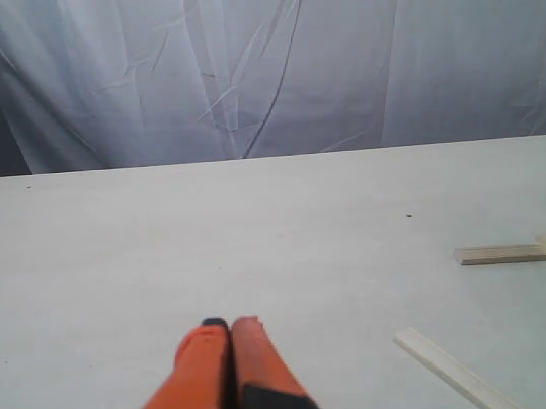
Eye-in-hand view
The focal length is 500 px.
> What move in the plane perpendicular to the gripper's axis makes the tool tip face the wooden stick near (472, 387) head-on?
The move is 165 millimetres to the right and 154 millimetres down.
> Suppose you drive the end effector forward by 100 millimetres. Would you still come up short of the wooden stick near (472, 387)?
yep
